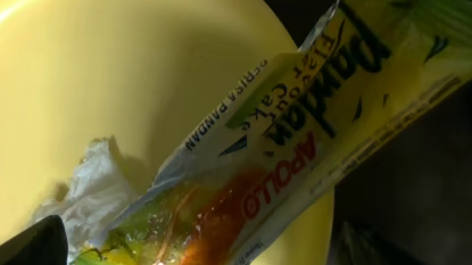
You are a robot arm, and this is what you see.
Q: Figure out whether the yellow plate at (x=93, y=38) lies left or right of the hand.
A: left
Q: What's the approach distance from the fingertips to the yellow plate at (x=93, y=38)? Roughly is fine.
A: 8 cm
